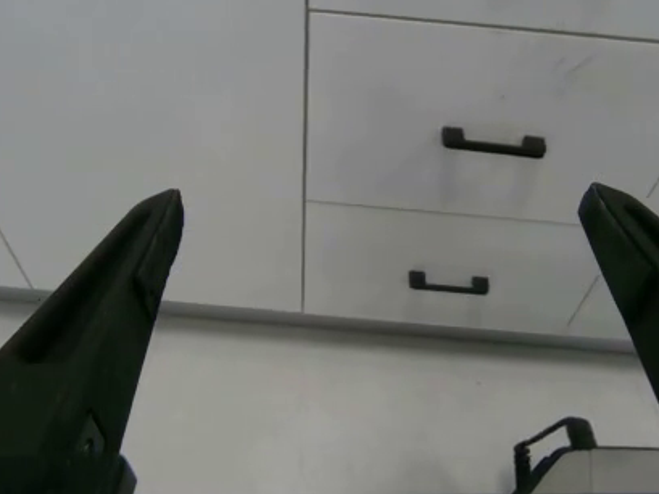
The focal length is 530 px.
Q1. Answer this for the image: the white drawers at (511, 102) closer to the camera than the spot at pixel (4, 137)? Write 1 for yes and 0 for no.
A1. 1

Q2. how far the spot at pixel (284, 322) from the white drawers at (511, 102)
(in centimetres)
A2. 46.4

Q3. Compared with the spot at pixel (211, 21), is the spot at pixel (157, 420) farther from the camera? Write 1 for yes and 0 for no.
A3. 1

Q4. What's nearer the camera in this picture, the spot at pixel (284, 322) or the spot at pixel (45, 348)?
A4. spot at pixel (45, 348)

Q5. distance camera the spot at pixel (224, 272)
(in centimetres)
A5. 66.1

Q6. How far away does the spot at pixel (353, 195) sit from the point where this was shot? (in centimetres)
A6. 56.5

